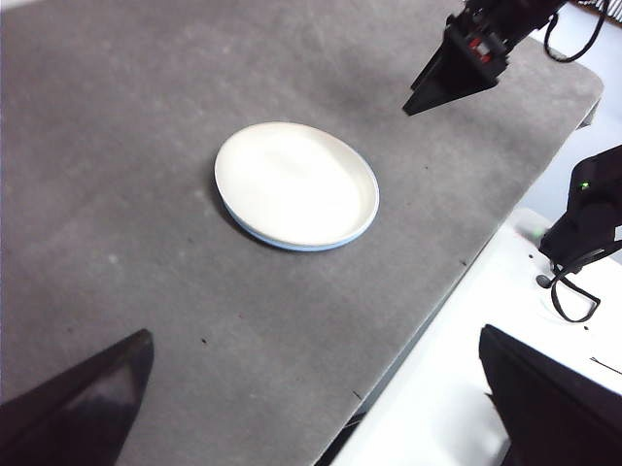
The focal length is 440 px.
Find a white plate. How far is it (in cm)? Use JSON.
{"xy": [294, 184], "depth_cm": 56.4}
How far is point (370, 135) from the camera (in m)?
0.66
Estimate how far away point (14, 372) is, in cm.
38.9
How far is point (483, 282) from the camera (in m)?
0.54
